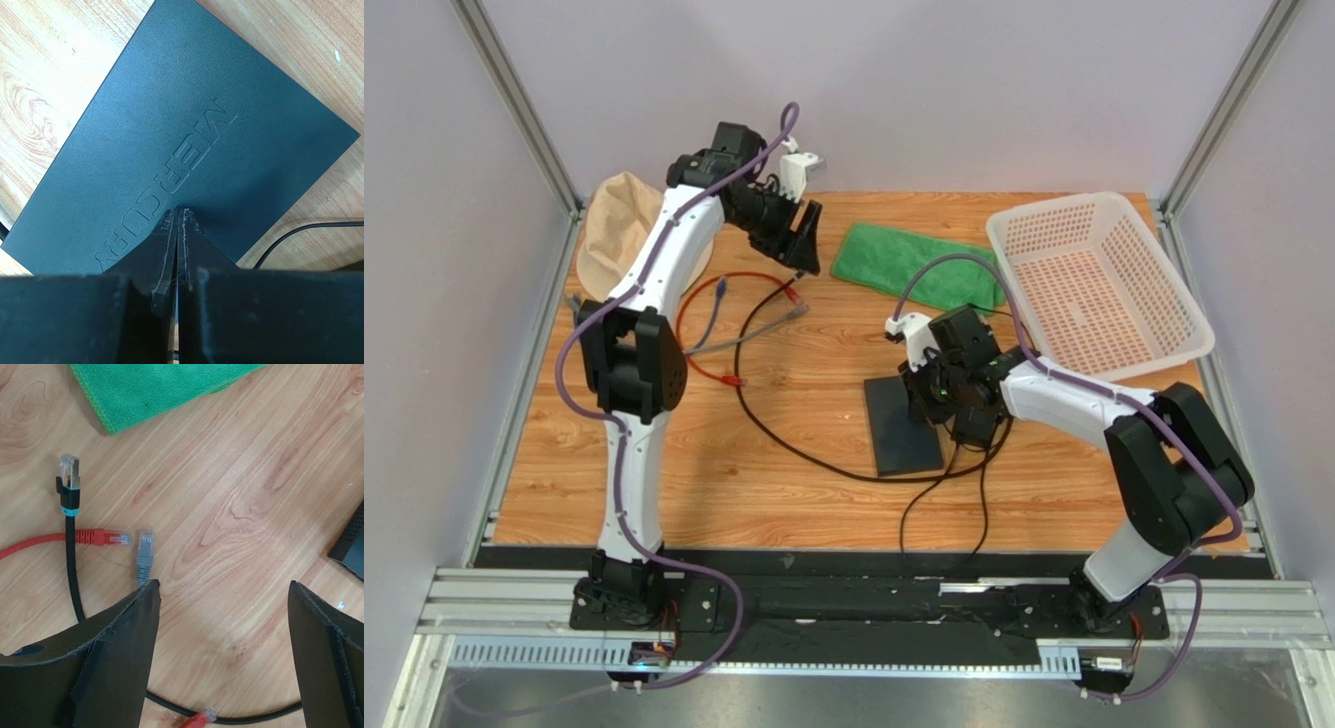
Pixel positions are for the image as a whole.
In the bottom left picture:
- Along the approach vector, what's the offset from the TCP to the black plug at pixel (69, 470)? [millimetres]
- 101 mm
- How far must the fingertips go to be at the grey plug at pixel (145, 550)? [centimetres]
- 14.5 cm
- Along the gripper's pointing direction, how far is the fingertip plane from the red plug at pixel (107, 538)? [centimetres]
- 9.5 cm
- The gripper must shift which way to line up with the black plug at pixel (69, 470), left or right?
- Left
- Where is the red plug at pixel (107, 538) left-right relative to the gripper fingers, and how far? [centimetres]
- 9.6 cm to the left
